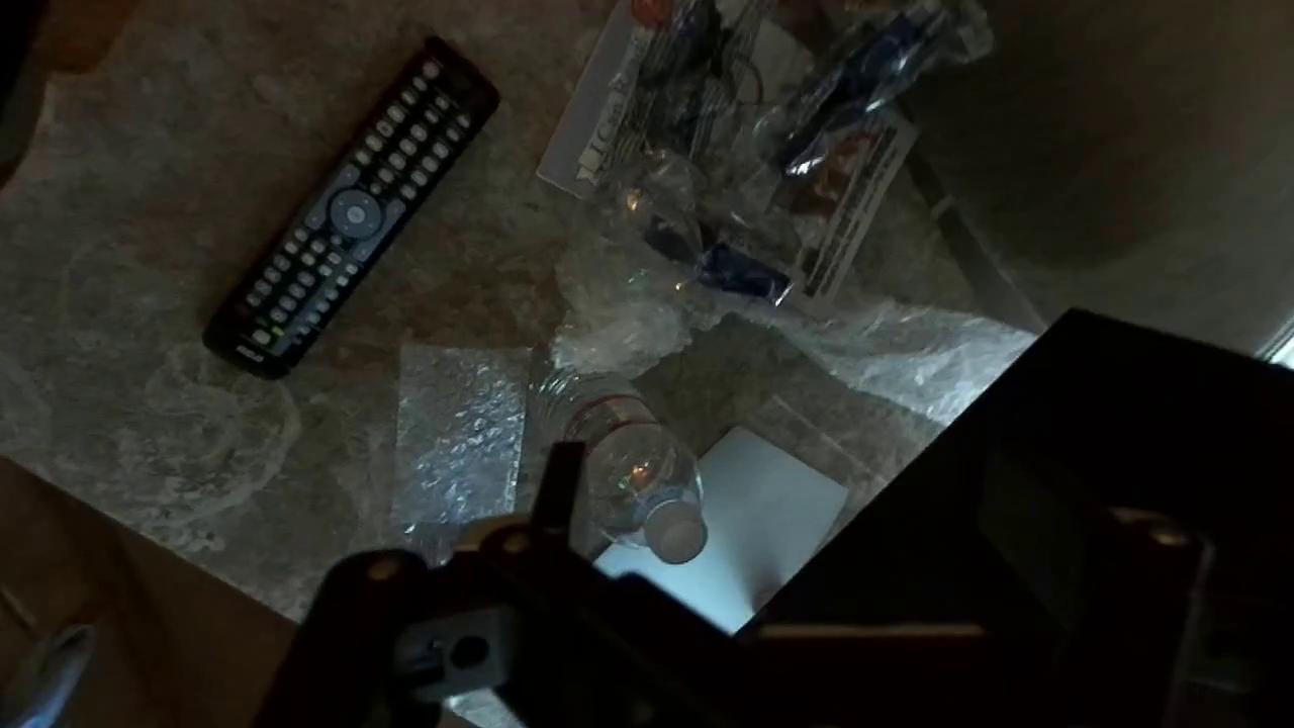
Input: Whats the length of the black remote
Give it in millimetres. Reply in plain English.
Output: It comes to about 210 mm.
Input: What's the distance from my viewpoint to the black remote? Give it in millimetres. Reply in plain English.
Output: It's 397 mm away.
